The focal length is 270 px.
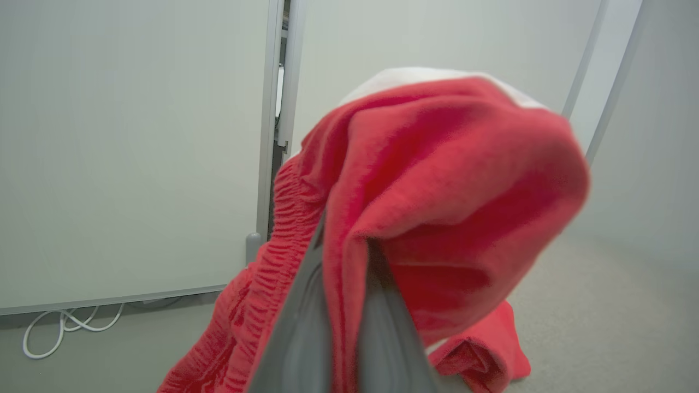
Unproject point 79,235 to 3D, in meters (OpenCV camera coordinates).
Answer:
(-0.594, 0.090, 0.572)

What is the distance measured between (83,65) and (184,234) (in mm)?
400

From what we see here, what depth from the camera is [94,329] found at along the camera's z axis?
64.1 centimetres

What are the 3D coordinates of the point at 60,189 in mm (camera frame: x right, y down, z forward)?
(-592, -12, 529)

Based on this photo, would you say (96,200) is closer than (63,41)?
No

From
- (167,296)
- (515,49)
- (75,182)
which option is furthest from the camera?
(515,49)

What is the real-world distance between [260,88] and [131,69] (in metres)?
0.245

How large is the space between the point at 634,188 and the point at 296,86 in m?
1.085

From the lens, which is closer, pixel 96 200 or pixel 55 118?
pixel 55 118

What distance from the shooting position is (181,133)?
57.9 cm

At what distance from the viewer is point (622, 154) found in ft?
2.754

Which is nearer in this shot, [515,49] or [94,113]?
[94,113]

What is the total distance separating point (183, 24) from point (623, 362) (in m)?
0.890

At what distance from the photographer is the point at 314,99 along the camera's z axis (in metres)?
0.658

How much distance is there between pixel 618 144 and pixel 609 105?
139mm

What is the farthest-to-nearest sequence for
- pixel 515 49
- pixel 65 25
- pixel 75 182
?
1. pixel 515 49
2. pixel 75 182
3. pixel 65 25

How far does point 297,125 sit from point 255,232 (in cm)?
31.3

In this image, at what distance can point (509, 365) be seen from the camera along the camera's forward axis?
0.742ft

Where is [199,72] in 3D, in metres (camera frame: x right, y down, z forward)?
(-0.307, -0.257, 0.550)

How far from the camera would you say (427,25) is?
2.239 ft

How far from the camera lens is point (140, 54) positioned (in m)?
0.501

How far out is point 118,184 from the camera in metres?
0.568

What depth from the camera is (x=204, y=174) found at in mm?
630
